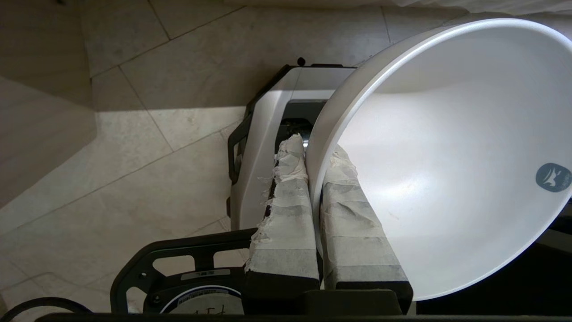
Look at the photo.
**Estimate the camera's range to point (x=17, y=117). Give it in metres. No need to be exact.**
0.57 metres

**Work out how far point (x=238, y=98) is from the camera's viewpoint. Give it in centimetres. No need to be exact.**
104 centimetres

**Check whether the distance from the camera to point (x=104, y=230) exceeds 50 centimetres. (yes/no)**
yes

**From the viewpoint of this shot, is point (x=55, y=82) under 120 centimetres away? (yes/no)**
yes

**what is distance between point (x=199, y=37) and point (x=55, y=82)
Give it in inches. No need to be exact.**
17 inches

